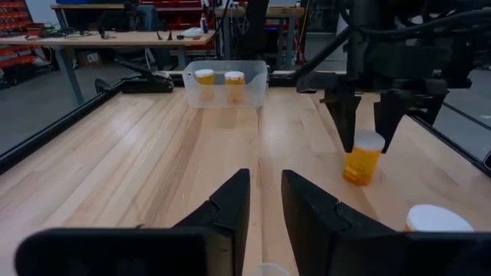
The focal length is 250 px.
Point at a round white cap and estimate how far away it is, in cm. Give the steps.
Position in the image: (369, 140)
Edges: (354, 140), (384, 140)
Span in pixels = 384 - 354 = 30 px
Real span ≈ 3.8 cm
Depth = focal length · real span / span in pixels = 250 · 3.8 / 30 = 31.7 cm
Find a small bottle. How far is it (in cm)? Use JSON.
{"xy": [203, 22], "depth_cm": 220.6}
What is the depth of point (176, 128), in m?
0.502
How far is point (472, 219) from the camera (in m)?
0.292
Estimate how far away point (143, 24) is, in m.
3.020
